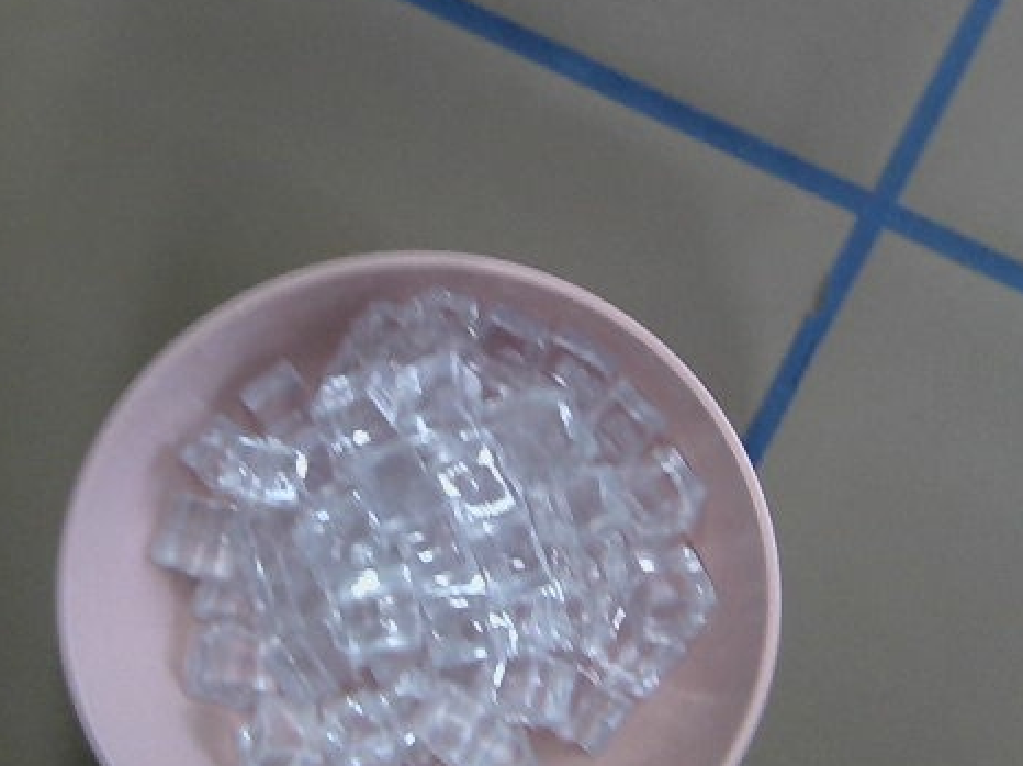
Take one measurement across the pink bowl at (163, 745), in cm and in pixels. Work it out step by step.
True span ≈ 19.8 cm
Edge pixels: (62, 548), (776, 548)
Span in the image = 776 − 62 = 714 px
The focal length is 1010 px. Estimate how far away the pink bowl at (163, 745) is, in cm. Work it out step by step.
Depth = focal length × true span ÷ span in the image = 1010 × 19.8 ÷ 714 = 28.0 cm
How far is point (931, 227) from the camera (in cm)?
36.8
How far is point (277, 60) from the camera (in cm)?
36.6
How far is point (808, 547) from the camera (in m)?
0.379
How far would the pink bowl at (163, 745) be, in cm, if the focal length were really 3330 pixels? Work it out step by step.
Depth = focal length × true span ÷ span in the image = 3330 × 19.8 ÷ 714 = 92.3 cm
